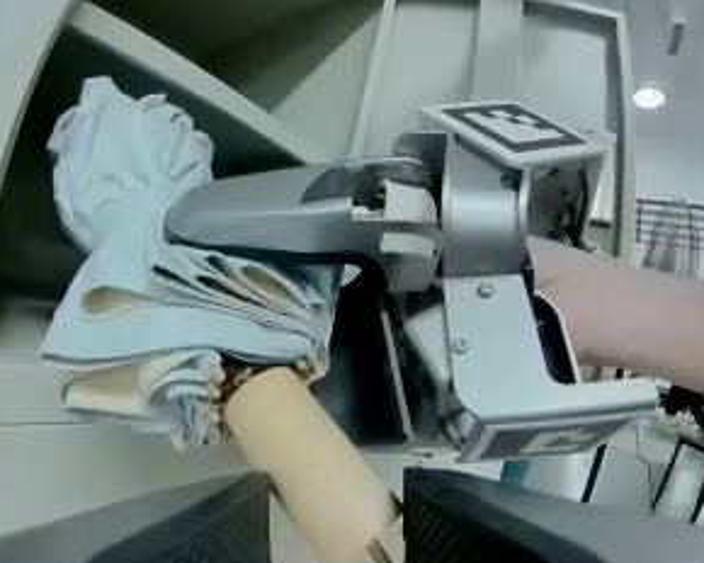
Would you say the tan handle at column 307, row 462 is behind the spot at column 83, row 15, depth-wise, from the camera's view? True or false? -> false
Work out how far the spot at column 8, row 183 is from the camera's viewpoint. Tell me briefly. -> In camera coordinates, the spot at column 8, row 183 has a depth of 36.8 centimeters.
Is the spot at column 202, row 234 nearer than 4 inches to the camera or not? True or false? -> false
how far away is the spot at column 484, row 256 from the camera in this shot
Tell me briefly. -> The range from the camera to the spot at column 484, row 256 is 11.6 centimeters.
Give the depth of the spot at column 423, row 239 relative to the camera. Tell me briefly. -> The distance from the camera to the spot at column 423, row 239 is 13.3 centimeters.
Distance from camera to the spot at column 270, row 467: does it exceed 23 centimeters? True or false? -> false
